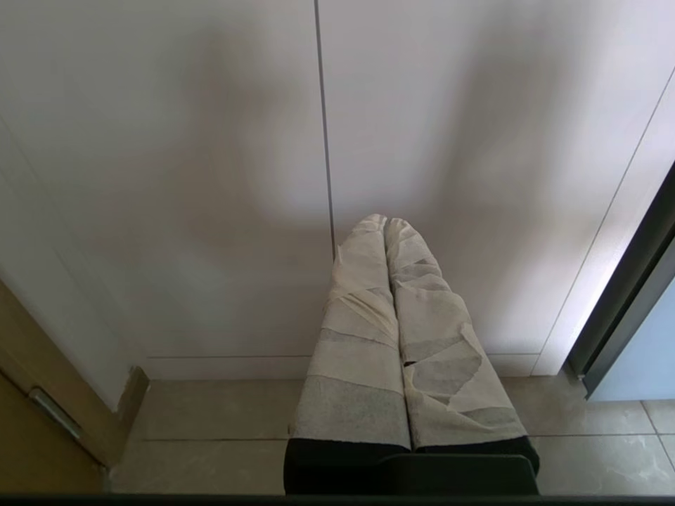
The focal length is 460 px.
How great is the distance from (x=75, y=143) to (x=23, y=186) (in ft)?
0.414

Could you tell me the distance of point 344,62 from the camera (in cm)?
58.1

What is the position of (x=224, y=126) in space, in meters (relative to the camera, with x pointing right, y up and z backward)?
(-0.157, 0.176, -0.641)

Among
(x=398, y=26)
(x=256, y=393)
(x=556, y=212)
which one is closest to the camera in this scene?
(x=398, y=26)

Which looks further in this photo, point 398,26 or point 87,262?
point 87,262

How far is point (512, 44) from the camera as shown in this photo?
0.565 metres

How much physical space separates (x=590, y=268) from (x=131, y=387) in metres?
1.001

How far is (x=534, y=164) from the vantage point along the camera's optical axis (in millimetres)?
688

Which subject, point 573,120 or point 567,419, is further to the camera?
point 567,419

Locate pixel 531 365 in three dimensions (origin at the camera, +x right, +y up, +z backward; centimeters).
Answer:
(45.9, -26.8, -109.2)

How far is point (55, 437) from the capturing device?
80.1cm

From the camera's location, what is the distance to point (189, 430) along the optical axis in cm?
105.0

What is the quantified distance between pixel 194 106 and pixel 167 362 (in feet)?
2.222

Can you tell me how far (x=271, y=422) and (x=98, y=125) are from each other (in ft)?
2.380

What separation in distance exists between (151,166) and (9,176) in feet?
0.685

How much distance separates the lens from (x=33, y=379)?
2.372 feet

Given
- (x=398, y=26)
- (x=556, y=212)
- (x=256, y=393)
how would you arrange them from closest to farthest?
(x=398, y=26)
(x=556, y=212)
(x=256, y=393)

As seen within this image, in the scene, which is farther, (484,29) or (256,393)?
(256,393)

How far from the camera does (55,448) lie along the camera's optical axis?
2.625 ft

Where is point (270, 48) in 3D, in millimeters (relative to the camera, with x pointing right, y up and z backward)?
(-83, 250, -568)

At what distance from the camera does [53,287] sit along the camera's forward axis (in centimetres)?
78.7

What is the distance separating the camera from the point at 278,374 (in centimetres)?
111.5

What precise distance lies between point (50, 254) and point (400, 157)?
1.977ft
